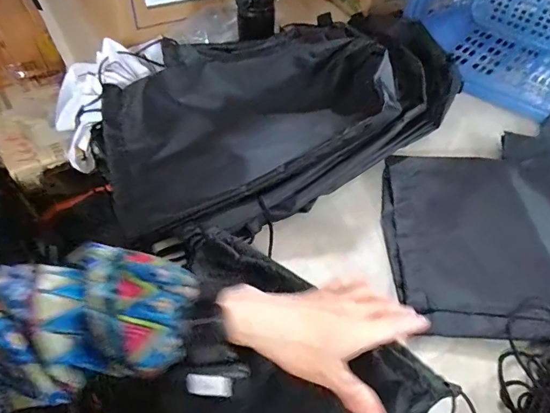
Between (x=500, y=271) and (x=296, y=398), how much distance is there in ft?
0.936

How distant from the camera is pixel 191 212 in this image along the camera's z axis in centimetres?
48.2

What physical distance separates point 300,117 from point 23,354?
0.466 m

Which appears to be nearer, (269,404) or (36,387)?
(36,387)

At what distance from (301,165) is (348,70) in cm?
22.2

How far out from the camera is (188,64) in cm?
64.7

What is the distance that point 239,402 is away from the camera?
386 mm

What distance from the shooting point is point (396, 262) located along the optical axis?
0.504 metres

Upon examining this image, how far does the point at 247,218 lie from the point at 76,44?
3.626ft

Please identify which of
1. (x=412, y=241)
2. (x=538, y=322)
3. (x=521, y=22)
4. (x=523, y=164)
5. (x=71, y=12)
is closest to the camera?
(x=538, y=322)

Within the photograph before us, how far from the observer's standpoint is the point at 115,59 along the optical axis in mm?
619

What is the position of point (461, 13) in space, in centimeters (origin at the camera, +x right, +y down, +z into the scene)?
(40.1, -41.5, 87.0)

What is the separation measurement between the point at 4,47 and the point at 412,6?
3.296 feet

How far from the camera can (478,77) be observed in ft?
2.529

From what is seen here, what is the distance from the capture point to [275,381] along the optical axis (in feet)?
1.248

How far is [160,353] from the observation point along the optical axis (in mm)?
306

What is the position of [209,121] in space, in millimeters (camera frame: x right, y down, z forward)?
(-95, -123, 603)

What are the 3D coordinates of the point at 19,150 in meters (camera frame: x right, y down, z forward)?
(-0.559, -0.125, 0.929)

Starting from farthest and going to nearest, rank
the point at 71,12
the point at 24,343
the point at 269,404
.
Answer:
the point at 71,12
the point at 269,404
the point at 24,343

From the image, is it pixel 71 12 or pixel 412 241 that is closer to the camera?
pixel 412 241

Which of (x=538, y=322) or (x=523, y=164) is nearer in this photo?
(x=538, y=322)

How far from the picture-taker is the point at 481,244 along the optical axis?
0.507 m
